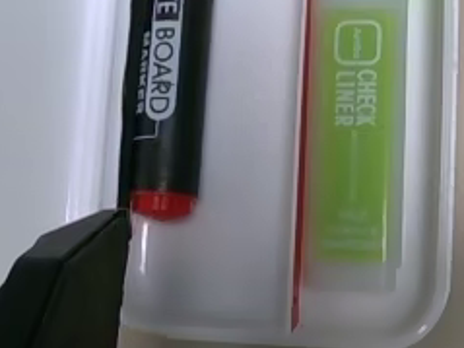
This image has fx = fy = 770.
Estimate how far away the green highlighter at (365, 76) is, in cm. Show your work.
Real span ≈ 2.4 cm
Endpoints: (311, 75), (405, 78)
Span in pixels = sqrt((405 - 311)^2 + (78 - 75)^2) = 94 px
Depth = focal length * real span / span in pixels = 770 * 2.4 / 94 = 19.7 cm
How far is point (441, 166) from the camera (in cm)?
19.7
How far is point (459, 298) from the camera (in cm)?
19.4
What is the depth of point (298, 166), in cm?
19.8
